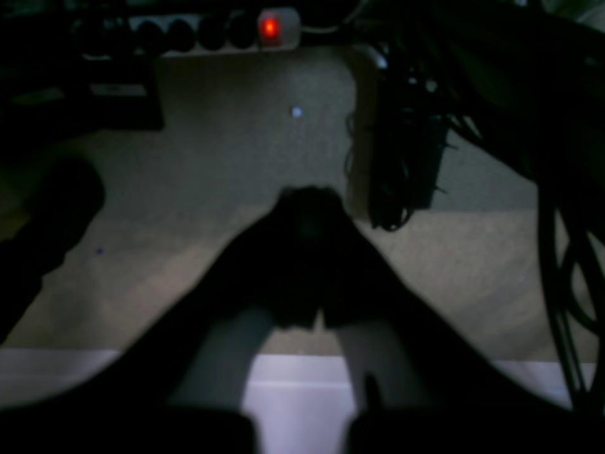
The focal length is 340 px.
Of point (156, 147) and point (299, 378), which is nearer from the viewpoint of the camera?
point (156, 147)

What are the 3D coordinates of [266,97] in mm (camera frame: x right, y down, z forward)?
(-70, -250, 663)

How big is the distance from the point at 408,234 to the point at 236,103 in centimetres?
49.5

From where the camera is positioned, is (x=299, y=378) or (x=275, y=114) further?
(x=299, y=378)

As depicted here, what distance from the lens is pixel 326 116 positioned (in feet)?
2.230

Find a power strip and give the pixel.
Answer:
[219,31]

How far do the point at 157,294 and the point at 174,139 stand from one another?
1.624 ft

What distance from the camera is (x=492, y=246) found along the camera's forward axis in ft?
2.766

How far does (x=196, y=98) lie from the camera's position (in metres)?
0.671

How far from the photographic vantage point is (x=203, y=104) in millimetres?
677

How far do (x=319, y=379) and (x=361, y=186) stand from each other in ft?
2.039

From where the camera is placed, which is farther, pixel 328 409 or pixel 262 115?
pixel 328 409

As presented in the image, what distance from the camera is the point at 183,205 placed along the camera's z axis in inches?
32.11

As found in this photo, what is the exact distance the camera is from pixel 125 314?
1.055m

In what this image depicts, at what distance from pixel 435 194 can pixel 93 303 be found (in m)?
1.014

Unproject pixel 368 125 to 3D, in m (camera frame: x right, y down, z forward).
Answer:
(0.132, -0.203, 0.689)

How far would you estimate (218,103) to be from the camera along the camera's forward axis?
0.673 m

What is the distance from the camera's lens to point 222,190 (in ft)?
2.578
